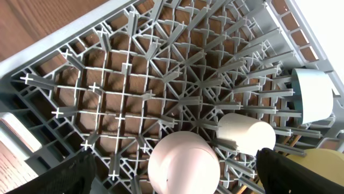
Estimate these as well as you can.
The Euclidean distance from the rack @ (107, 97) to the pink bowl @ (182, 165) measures 17.6 cm.
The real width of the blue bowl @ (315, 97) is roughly 7.8 cm.
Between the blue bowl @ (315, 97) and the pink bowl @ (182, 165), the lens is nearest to the pink bowl.
